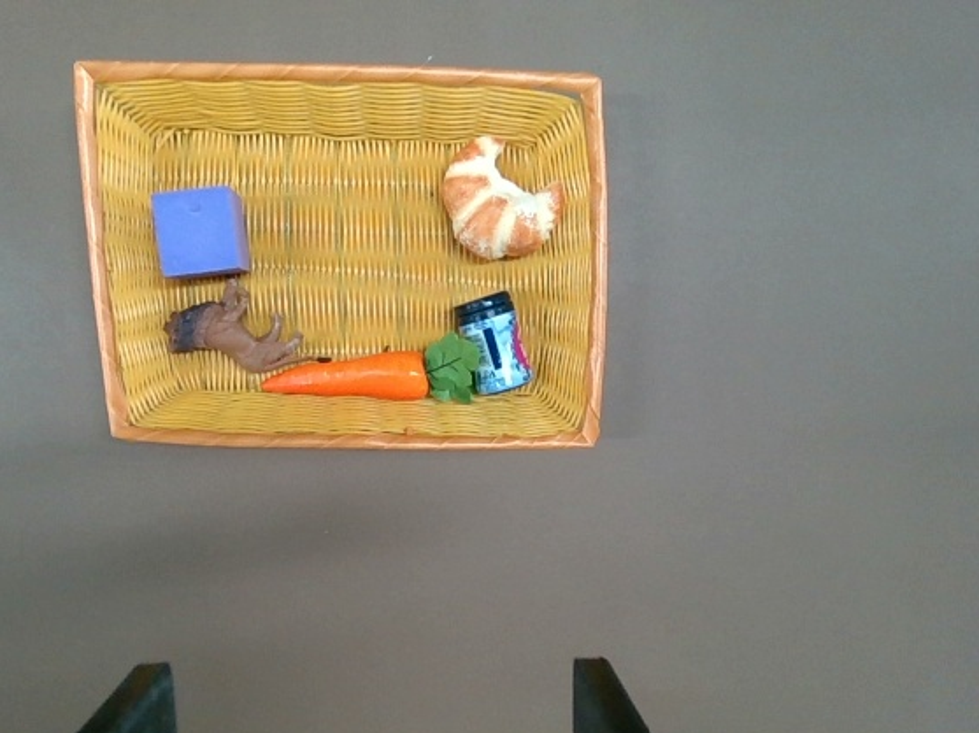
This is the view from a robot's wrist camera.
Operator: does the gripper need to shift left to line up with the golden croissant
Write 1 for yes and 0 for no.
Robot: 0
Operator: Tell me the along-axis distance from the gripper's tips to the golden croissant. Measure in centimetres. Number only.
Robot: 39.1
